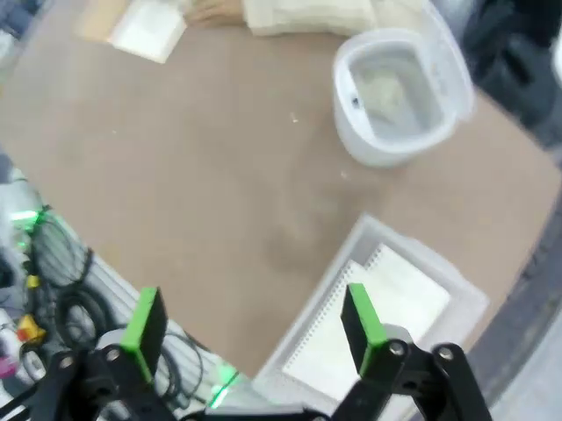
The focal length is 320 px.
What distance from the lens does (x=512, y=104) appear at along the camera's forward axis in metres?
0.89

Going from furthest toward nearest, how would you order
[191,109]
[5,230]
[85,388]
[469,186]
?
[5,230] → [191,109] → [469,186] → [85,388]

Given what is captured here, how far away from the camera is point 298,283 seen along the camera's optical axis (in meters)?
0.47

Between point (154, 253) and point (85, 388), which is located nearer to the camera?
point (85, 388)

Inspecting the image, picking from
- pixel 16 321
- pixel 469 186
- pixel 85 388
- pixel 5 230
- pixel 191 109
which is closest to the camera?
pixel 85 388

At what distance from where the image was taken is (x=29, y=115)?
0.54m

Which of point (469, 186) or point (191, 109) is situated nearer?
point (469, 186)

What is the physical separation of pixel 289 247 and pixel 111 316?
512 millimetres

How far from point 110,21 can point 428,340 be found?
831 millimetres

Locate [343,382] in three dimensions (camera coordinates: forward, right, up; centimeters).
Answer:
(46.7, 10.1, -26.9)

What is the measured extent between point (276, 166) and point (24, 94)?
0.65 m

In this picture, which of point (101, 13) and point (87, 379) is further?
point (101, 13)

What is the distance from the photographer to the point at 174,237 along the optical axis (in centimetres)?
50.0

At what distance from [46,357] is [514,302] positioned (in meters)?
1.89

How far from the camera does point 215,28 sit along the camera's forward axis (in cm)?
47.1

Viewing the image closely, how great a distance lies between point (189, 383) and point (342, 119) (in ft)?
2.15

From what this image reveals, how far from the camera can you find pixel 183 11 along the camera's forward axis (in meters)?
0.48

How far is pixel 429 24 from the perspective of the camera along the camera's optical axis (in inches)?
9.50

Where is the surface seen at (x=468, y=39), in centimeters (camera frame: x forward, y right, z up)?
(113.2, 86.3, 82.4)

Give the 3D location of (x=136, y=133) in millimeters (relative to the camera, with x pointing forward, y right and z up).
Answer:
(501, -251, 146)

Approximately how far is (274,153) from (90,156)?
1.151 feet

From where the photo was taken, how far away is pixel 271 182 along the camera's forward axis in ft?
1.55

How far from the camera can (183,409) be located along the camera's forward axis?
24.77 inches
